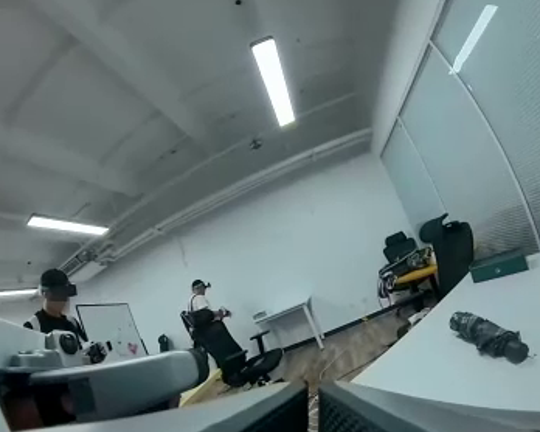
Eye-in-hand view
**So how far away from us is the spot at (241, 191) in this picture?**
362 cm.

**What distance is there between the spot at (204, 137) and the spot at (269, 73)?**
185 cm.

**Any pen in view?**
No.

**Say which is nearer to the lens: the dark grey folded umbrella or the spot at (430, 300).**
The dark grey folded umbrella.

